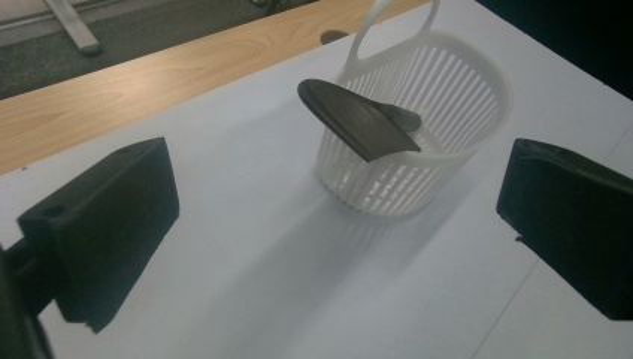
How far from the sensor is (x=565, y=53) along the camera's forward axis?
1.667 feet

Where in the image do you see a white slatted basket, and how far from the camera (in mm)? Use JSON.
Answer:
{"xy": [439, 157], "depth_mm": 179}

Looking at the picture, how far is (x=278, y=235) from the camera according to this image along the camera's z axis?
0.783ft

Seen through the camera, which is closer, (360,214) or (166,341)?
(166,341)

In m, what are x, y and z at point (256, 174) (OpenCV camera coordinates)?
(-0.049, -0.005, 0.263)

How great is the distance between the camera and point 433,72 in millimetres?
274

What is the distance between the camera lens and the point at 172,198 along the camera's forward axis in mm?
84

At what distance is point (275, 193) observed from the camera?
25.7cm

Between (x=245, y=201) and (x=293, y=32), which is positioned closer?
(x=245, y=201)

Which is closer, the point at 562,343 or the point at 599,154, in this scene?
the point at 562,343

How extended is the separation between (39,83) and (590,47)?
1.480 m

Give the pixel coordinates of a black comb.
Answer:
[359, 118]

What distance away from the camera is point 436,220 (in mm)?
270

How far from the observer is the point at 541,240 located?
0.249 feet

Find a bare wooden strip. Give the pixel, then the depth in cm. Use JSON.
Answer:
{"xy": [150, 83], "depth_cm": 32.5}

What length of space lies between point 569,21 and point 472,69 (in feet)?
1.371

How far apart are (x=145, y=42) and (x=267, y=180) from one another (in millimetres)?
1319

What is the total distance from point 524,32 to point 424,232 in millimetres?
447

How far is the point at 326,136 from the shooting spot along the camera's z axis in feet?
0.752

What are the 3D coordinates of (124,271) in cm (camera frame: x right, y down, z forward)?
(-4.0, 1.9, 6.7)
